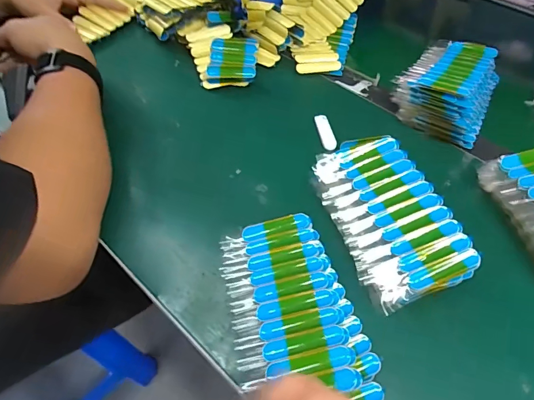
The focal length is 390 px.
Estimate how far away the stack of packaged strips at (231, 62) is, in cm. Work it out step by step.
Edge pixels: (208, 64), (256, 64)
Actual span ≈ 6.6 cm
Span in the image = 256 − 208 = 48 px
Distance from the camera = focal length × actual span ÷ span in the image = 390 × 6.6 ÷ 48 = 53.6 cm
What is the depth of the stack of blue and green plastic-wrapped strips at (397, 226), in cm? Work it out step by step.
Edge pixels: (357, 140), (432, 292)
Actual span ≈ 16.5 cm
Span in the image = √((432 − 357)² + (292 − 140)²) = 169 px
Distance from the camera = focal length × actual span ÷ span in the image = 390 × 16.5 ÷ 169 = 38.1 cm
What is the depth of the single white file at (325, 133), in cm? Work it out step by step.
Edge pixels: (318, 115), (332, 151)
Actual span ≈ 4.6 cm
Span in the image = √((332 − 318)² + (151 − 115)²) = 39 px
Distance from the camera = focal length × actual span ÷ span in the image = 390 × 4.6 ÷ 39 = 46.0 cm
